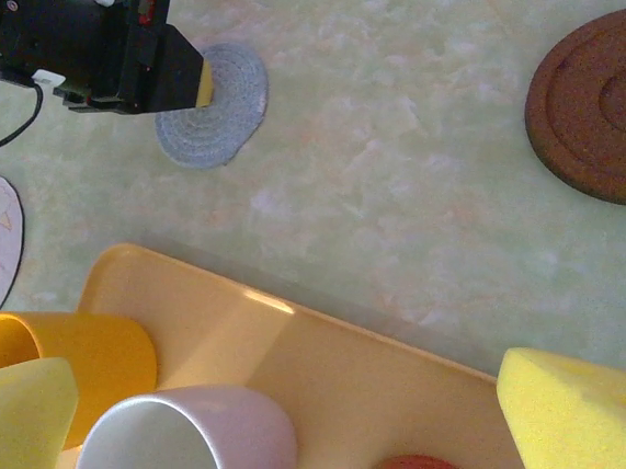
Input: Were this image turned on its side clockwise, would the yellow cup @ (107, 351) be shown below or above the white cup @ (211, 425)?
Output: above
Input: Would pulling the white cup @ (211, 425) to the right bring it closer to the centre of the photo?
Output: yes
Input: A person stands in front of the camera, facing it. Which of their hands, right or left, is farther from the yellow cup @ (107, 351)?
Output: left
